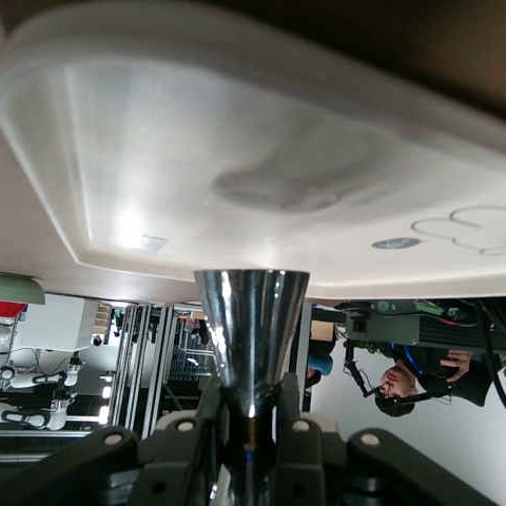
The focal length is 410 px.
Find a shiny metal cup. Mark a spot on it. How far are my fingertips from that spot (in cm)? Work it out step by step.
Where the fingertips would meet: at (252, 412), depth ~ 16.4 cm
Shiny metal cup: at (252, 306), depth ~ 12.9 cm
Ahead = object depth - fingertip depth = 12.9 - 16.4 = -3.5 cm
Right of the fingertips ~ 0.2 cm
Down from the fingertips ~ -4.7 cm
Total distance = sqrt(ahead**2 + right**2 + down**2) = sqrt((-3.5)**2 + 0.2**2 + (-4.7)**2) = 5.9 cm
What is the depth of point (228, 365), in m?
0.134
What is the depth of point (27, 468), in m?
0.100
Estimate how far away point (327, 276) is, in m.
0.330
